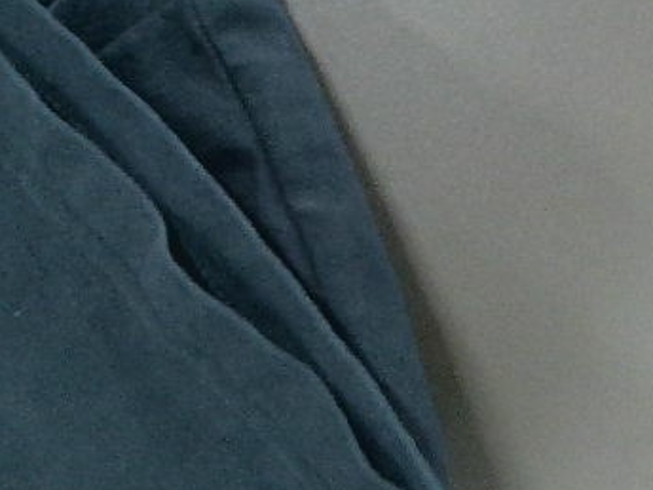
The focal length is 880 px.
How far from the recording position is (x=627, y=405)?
0.202 m

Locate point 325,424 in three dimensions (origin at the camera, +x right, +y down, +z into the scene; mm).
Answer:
(0, 37, 184)

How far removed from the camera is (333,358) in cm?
18.6

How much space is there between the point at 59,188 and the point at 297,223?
0.054 meters

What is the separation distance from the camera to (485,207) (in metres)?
0.202

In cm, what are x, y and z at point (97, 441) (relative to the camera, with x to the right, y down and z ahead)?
(-5.2, 4.4, 20.3)

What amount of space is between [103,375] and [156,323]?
0.061ft

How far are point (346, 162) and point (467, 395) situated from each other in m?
0.063

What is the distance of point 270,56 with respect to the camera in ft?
0.636

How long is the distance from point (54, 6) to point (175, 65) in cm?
3.0

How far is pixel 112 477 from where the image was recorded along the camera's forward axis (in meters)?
0.203

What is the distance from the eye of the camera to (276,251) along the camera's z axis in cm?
19.1

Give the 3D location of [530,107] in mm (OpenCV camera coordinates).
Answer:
(47, -31, 198)

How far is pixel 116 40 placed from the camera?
19.5 centimetres

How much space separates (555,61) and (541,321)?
60mm

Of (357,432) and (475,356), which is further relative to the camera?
(475,356)

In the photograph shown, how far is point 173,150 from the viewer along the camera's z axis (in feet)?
0.622

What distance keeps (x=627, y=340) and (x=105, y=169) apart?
124 mm

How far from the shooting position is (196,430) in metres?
0.197
